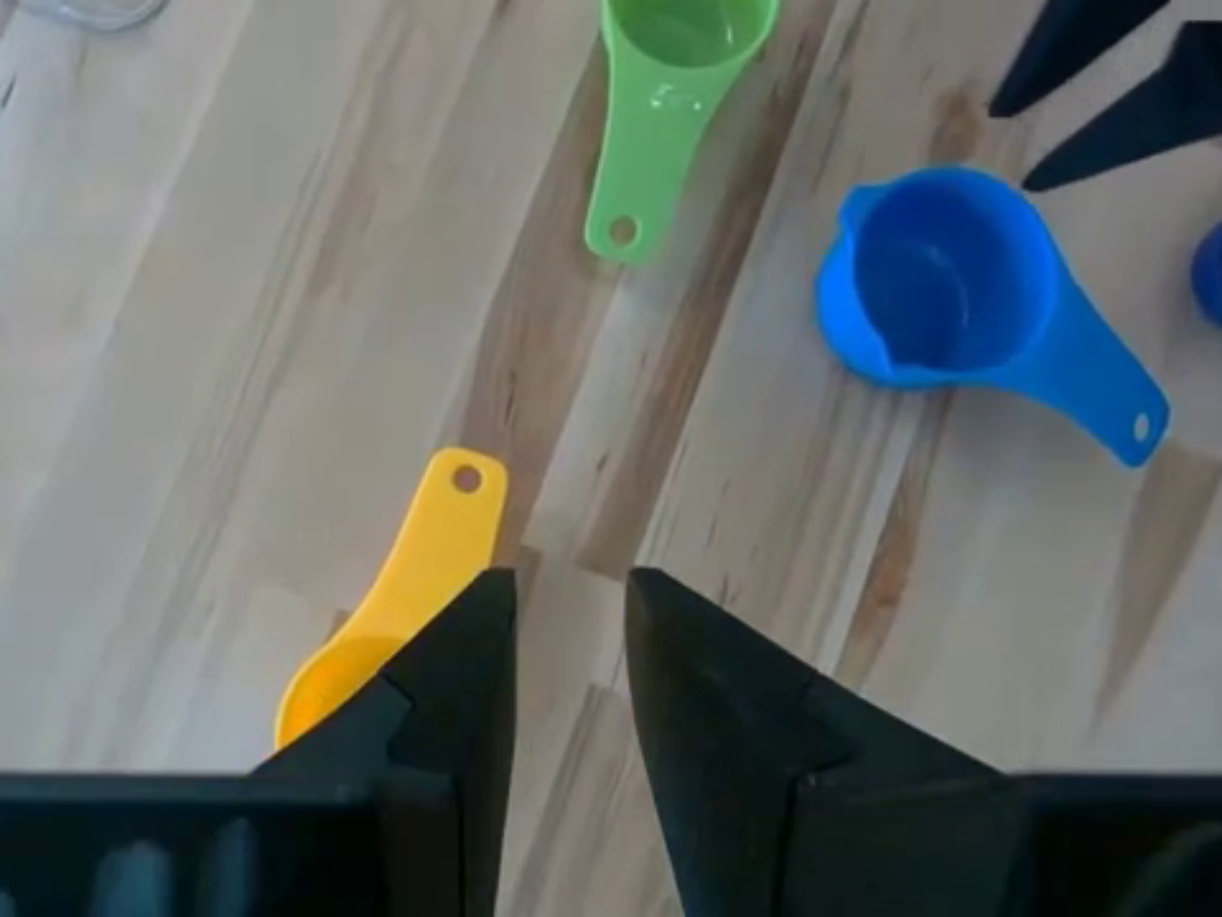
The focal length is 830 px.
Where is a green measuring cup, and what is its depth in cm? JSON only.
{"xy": [683, 42], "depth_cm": 33.5}
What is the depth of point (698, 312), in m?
0.33
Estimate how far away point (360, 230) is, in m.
0.33
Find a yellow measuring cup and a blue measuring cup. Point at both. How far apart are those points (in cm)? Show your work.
Yellow measuring cup: pixel (439, 556), depth ~ 28.3 cm
Blue measuring cup: pixel (953, 306), depth ~ 32.6 cm
Offset across the image ~ 22.2 cm
Depth offset = 32.6 - 28.3 = 4.3 cm
Total distance = sqrt(offset across the image**2 + depth offset**2) = sqrt(22.2**2 + 4.3**2) = 22.6 cm
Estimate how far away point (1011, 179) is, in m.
0.34
